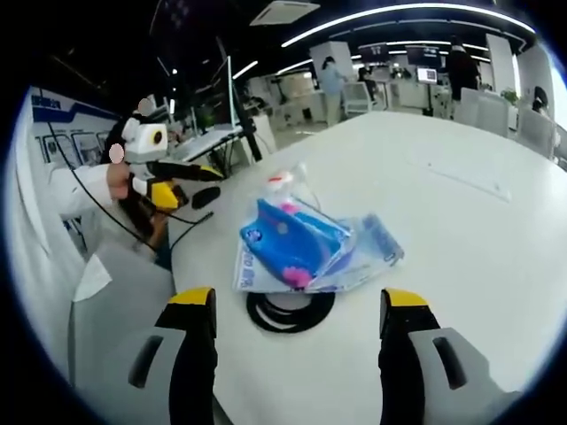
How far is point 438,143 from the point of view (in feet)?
1.48

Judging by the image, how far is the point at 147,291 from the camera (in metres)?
0.23

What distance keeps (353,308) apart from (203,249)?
0.994 feet

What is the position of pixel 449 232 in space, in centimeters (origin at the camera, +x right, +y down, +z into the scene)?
(24.4, 4.1, 21.7)

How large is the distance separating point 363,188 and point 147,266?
0.47 metres

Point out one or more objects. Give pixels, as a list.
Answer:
- coiled black cable (288, 313)

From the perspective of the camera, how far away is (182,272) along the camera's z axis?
0.30 meters

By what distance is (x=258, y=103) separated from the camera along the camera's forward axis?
4.53 meters

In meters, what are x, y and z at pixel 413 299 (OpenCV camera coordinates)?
(0.061, 0.048, 0.073)

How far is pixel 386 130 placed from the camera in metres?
0.63

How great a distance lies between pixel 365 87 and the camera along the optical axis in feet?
7.34

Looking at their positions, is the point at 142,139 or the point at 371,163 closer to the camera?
the point at 142,139

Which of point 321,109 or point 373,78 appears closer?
point 373,78

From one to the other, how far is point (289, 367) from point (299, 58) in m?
5.62

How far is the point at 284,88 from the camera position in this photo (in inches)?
171.49

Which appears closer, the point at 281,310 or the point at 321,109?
the point at 281,310

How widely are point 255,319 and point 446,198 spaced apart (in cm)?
38.1

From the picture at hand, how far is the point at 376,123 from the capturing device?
0.73m
